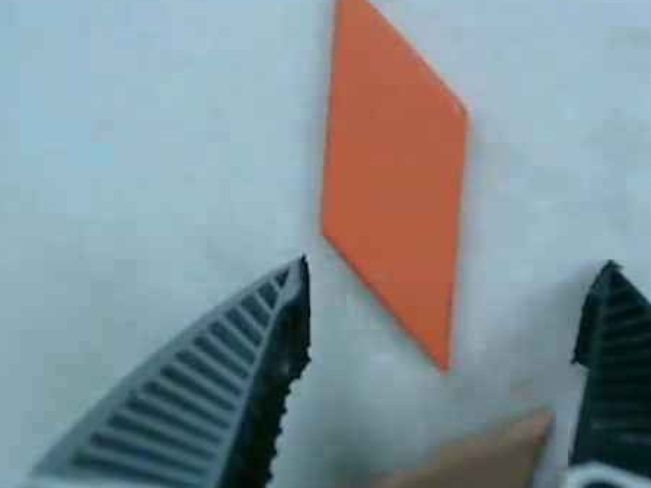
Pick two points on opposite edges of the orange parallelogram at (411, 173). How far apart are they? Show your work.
True span ~ 2.7 cm
Opposite edges: (324, 168), (463, 177)
Span in the image = sqrt((463 - 324)**2 + (177 - 168)**2) = 139 px
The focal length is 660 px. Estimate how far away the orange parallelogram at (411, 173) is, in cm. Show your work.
Distance = focal length * true span / span in the image = 660 * 2.7 / 139 = 12.8 cm
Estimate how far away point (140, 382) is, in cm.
9.2
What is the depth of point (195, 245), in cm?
13.5
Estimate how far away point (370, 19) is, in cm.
12.6
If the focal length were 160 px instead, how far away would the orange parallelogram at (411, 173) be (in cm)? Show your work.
Distance = focal length * true span / span in the image = 160 * 2.7 / 139 = 3.1 cm
